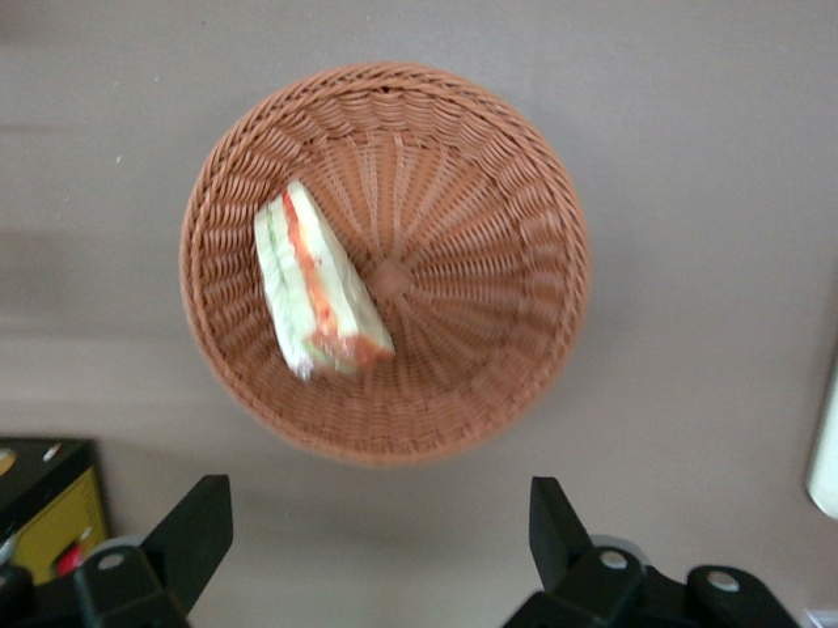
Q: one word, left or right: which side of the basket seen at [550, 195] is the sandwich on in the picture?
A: left
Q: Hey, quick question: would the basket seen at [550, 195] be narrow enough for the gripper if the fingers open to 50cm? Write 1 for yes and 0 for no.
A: 1
